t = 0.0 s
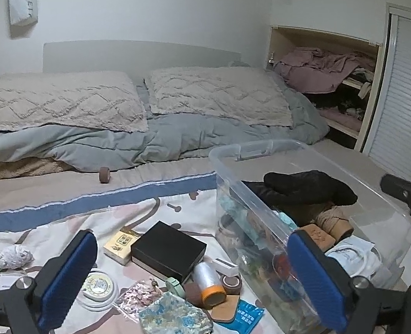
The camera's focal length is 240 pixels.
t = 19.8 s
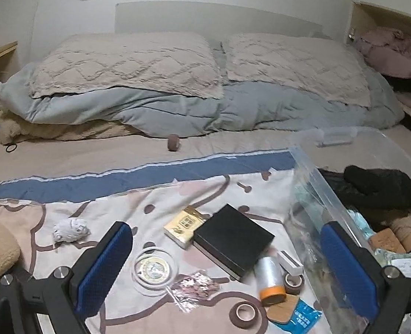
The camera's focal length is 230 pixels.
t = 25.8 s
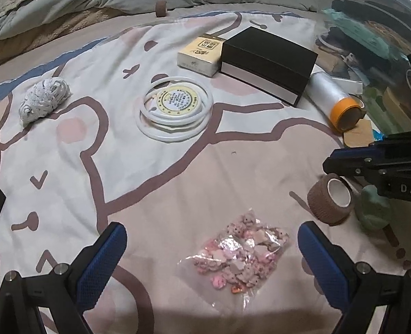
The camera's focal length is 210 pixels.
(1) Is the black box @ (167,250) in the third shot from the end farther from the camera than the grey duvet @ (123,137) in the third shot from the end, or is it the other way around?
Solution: grey duvet
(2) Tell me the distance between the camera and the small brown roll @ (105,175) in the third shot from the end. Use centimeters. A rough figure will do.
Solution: 65
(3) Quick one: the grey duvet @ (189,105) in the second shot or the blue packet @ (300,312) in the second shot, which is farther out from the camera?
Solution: grey duvet
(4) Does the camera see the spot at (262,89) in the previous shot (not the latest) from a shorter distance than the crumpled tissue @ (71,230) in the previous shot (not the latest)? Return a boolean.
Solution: false
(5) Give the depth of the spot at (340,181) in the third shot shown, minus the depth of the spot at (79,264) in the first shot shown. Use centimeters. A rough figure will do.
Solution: 7
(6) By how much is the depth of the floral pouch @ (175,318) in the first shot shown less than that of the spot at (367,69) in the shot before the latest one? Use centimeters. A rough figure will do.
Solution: 54
